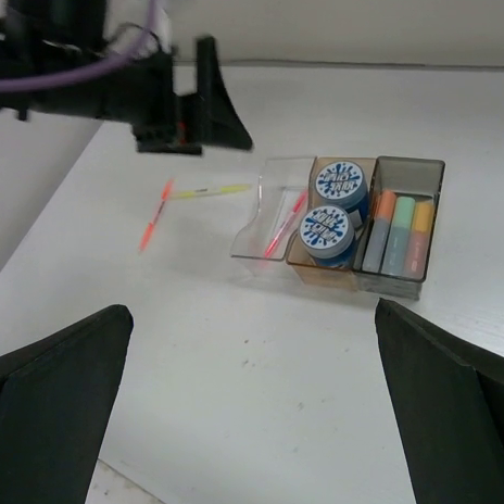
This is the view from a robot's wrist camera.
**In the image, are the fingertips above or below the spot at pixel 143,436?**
above

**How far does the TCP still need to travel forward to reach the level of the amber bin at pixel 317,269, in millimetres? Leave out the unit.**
225

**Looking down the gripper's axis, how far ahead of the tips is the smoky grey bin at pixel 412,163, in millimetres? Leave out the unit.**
336

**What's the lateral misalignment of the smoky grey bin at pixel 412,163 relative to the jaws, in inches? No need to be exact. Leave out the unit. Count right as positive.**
+7

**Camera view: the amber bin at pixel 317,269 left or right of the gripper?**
right

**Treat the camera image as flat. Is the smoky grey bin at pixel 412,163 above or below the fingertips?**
above

